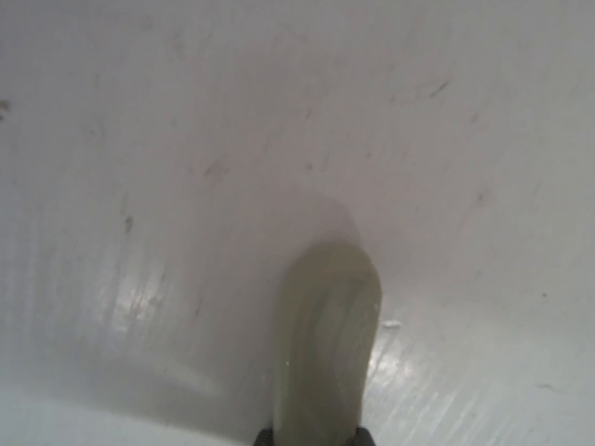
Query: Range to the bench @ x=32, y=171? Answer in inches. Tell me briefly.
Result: Measured from the camera, the bench @ x=32, y=171 is 2.5 in away.
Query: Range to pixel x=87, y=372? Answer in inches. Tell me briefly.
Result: Measured from the camera, pixel x=87, y=372 is 3.1 in away.
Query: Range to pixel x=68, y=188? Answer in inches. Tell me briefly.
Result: Measured from the camera, pixel x=68, y=188 is 2.6 in away.
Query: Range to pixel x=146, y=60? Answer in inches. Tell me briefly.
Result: Measured from the camera, pixel x=146, y=60 is 2.4 in away.
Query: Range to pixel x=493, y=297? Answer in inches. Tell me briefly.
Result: Measured from the camera, pixel x=493, y=297 is 3.5 in away.
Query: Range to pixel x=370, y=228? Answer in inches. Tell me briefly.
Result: Measured from the camera, pixel x=370, y=228 is 3.1 in away.
